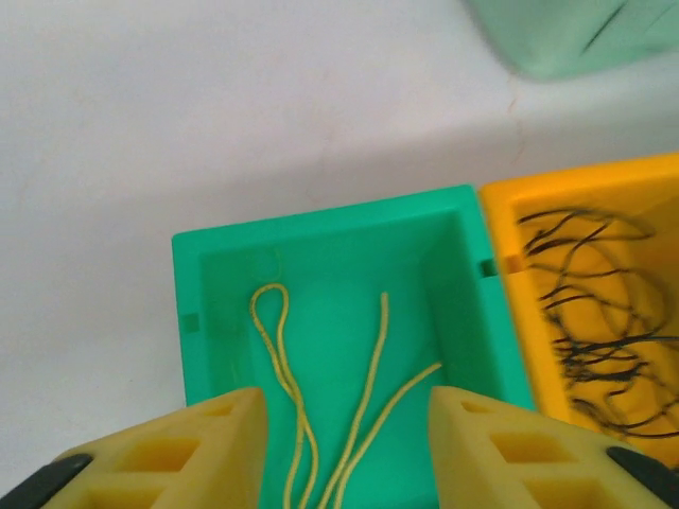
[INFO] gripper advance to level with the yellow plastic bin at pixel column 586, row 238: 0.142m
[INFO] the yellow plastic bin horizontal side vs hand: right
